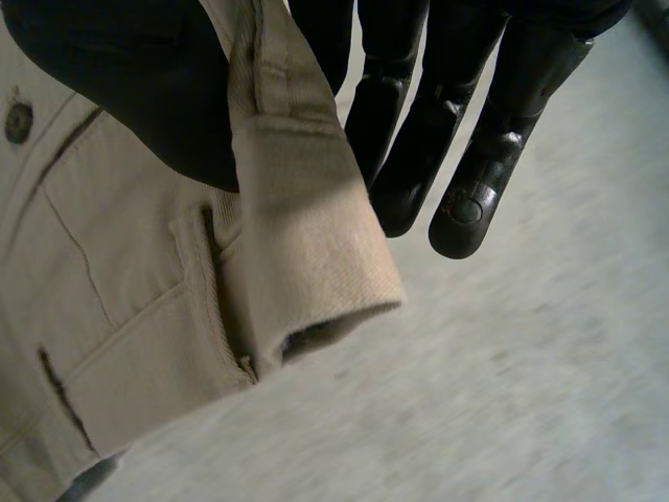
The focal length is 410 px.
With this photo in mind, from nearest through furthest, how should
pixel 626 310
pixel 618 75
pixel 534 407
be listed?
pixel 534 407 < pixel 626 310 < pixel 618 75

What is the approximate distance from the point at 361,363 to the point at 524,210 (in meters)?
0.43

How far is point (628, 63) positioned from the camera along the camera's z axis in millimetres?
1019

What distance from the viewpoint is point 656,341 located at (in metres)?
0.76

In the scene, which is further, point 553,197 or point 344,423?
point 553,197

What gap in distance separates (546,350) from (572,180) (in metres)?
0.36

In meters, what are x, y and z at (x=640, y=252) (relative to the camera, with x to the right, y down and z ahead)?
(0.621, 0.010, 0.819)

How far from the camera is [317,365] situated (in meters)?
0.54

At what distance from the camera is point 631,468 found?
2.153 ft

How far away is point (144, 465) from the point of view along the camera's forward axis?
0.45m

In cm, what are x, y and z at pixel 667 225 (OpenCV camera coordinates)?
(72.1, -4.8, 87.3)

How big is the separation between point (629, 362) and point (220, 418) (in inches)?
27.64

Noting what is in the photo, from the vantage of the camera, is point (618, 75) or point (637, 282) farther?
point (618, 75)

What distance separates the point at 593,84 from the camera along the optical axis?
3.096ft

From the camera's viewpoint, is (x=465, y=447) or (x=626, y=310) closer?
(x=465, y=447)

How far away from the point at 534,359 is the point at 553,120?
50.7cm

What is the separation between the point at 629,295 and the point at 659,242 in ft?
0.56

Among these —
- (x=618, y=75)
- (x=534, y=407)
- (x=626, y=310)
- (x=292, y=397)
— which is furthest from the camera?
(x=618, y=75)

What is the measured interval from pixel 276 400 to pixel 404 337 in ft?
0.66

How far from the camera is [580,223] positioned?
790mm

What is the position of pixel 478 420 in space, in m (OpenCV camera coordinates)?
(0.213, 0.251, 0.593)

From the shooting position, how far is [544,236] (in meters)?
0.75

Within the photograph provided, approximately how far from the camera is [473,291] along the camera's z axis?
0.66 m
